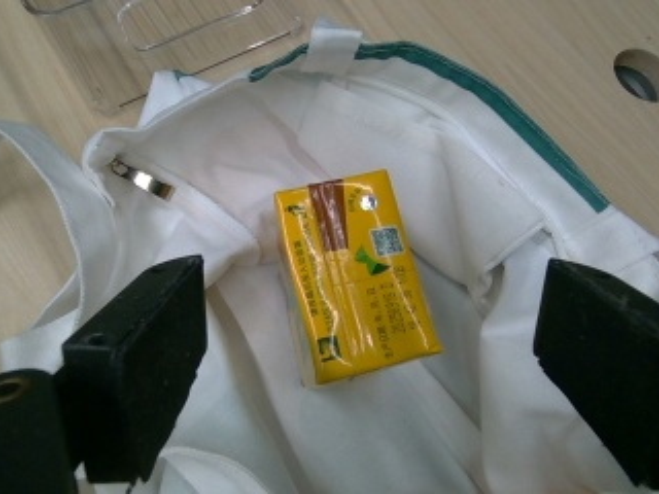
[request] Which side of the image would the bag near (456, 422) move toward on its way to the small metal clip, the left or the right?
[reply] left
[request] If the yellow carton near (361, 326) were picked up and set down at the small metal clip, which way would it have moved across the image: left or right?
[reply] left
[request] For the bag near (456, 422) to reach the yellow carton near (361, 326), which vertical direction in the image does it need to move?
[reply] up
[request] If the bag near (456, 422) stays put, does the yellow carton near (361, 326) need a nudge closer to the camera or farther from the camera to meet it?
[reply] farther
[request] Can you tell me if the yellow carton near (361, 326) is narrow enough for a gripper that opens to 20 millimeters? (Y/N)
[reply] N.
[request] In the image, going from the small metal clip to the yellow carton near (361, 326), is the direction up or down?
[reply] down
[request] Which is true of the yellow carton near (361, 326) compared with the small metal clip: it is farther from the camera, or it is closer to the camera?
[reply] closer
